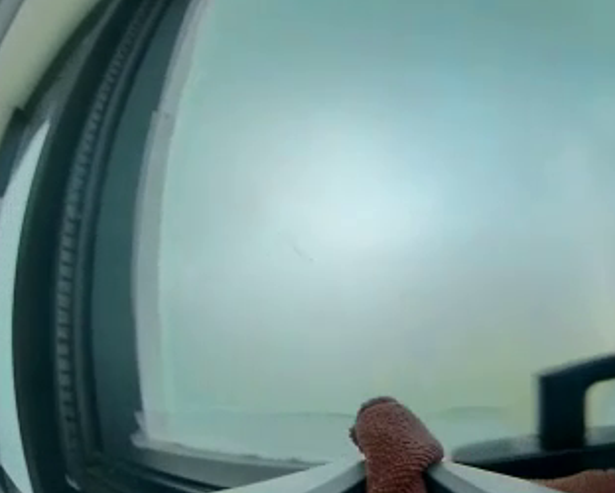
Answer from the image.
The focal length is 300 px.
How far into the scene is the surface at (474,131), counting from the camera, in m? Answer: 0.175m
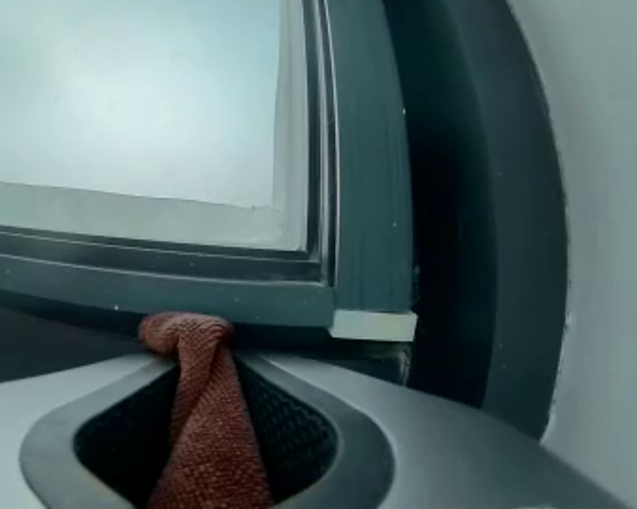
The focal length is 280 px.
How far into the scene is the surface at (262,10), counting from the camera, in m? Answer: 0.193m
